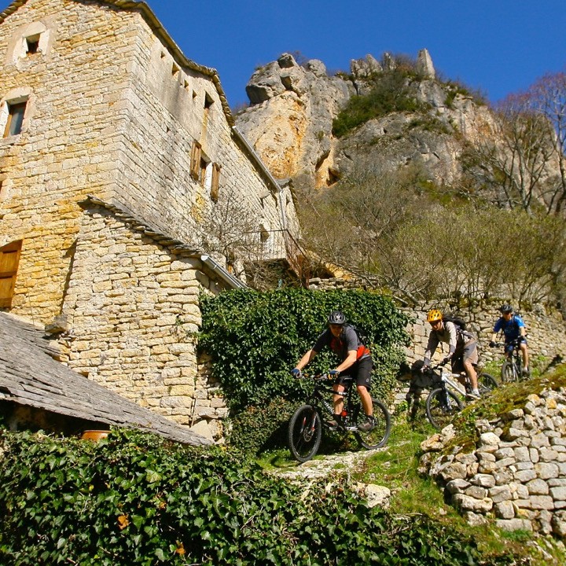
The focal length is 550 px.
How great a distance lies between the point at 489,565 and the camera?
13.4 ft

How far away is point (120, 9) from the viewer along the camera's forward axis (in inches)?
532

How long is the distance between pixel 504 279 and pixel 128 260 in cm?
1155

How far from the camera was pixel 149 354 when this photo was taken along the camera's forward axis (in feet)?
30.9

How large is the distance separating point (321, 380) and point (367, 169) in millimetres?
26257

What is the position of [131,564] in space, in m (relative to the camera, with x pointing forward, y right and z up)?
(4.47, -1.23, -2.28)

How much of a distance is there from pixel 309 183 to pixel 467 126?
58.9 feet

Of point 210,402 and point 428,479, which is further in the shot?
point 210,402

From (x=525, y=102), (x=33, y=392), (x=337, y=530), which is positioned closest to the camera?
(x=337, y=530)

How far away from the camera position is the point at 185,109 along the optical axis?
14.9 metres

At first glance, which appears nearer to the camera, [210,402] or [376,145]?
[210,402]

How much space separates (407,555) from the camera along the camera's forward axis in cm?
414

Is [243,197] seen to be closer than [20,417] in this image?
No

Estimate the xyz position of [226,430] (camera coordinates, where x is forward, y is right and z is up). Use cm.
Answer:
(898, -93, -240)

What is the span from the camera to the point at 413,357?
10.9 metres

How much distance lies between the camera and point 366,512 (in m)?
4.48

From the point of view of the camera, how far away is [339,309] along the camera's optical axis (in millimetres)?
9812

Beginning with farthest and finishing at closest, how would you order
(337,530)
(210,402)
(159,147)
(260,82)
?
(260,82) > (159,147) > (210,402) > (337,530)

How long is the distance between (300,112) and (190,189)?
23996 mm

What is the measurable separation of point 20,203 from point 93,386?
583 cm

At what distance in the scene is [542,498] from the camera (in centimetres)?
577

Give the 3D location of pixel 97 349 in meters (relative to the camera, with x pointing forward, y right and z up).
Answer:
(9.79, -3.30, -1.18)

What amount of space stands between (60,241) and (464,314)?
34.6 feet
